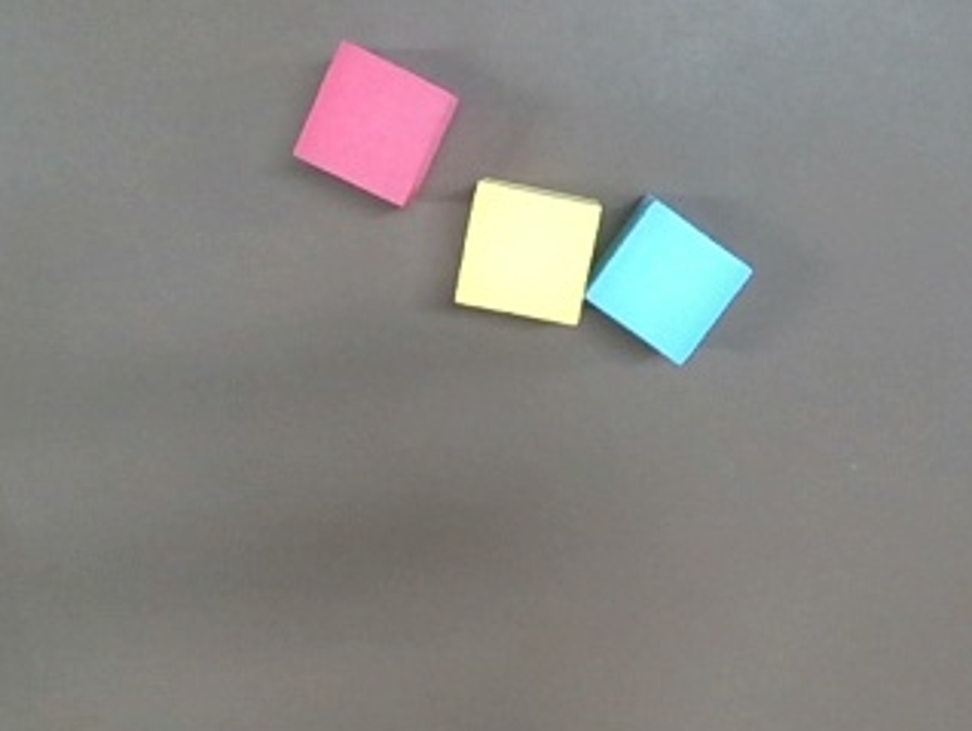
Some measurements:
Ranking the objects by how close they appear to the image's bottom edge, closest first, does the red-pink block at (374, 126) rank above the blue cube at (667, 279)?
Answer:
no
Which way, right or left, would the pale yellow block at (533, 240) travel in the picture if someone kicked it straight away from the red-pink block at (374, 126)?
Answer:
right
